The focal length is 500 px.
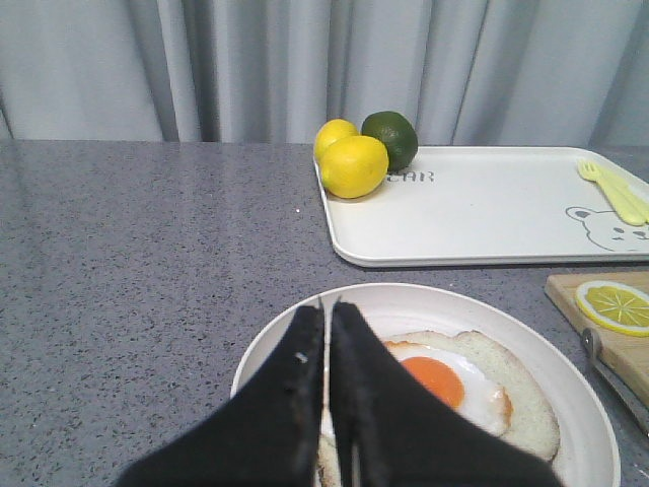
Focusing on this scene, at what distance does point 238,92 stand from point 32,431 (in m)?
0.50

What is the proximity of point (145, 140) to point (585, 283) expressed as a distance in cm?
55.1

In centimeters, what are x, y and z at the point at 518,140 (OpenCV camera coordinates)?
(30.0, -12.5, 77.6)

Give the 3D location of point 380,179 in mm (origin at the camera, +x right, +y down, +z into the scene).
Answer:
(59, -45, 528)

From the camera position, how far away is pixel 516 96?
75.1 cm

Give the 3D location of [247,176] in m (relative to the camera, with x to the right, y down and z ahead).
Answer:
(-0.091, -0.053, 0.584)

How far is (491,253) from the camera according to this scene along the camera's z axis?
0.45m

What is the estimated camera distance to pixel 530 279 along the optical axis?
0.42 meters

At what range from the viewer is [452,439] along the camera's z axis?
0.07 meters

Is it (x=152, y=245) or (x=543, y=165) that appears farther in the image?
(x=543, y=165)

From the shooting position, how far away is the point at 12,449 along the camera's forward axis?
10.28 inches

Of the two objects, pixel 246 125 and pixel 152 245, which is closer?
pixel 152 245

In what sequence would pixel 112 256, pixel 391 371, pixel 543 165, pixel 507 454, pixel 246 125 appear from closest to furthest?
1. pixel 507 454
2. pixel 391 371
3. pixel 112 256
4. pixel 543 165
5. pixel 246 125

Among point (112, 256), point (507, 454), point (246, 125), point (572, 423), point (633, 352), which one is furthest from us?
point (246, 125)

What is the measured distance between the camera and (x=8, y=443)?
26.5cm

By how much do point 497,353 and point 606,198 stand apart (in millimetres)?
338

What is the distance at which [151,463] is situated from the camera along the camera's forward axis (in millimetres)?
59

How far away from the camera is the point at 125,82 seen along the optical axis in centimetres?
63.4

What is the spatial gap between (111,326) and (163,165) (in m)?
0.29

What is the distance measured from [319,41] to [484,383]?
0.48 metres

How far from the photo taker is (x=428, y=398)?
0.251ft

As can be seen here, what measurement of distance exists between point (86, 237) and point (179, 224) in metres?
0.08

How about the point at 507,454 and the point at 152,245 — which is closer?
the point at 507,454
